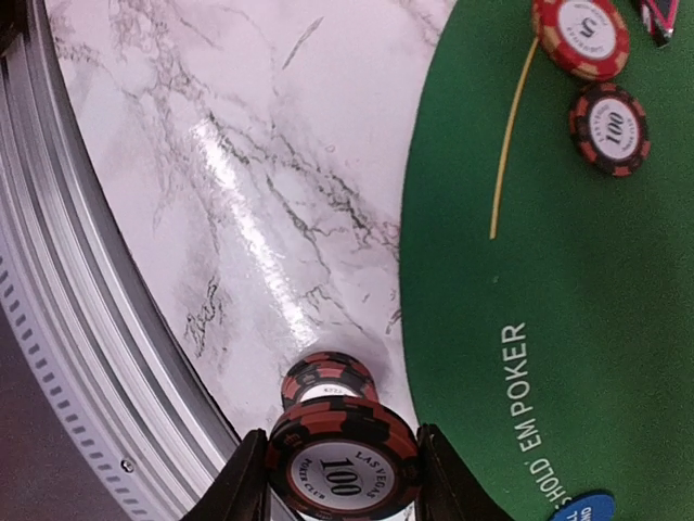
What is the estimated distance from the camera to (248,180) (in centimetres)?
15.2

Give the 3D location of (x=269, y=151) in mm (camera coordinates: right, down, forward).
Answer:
(-28, -44, 149)

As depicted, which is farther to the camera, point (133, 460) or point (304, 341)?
point (133, 460)

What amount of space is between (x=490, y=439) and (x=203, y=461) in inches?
6.15

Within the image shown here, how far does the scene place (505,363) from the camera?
0.147 meters

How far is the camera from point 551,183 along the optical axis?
134 mm

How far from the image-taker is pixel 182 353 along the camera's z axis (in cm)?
17.2

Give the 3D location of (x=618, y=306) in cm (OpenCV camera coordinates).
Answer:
(12.8, 2.2, 13.7)

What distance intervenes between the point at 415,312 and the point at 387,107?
0.083 metres

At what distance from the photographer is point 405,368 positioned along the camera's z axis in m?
0.156

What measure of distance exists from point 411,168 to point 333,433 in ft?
0.334

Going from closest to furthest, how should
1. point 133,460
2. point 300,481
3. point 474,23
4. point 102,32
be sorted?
1. point 300,481
2. point 474,23
3. point 102,32
4. point 133,460

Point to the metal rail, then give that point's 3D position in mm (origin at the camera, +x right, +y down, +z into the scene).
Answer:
(65, 326), at (-165, 41, 182)

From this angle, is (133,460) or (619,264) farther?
(133,460)

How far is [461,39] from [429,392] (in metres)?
0.150

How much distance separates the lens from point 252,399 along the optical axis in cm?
16.8

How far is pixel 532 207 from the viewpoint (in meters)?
0.136

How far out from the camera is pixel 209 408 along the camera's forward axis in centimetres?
17.5
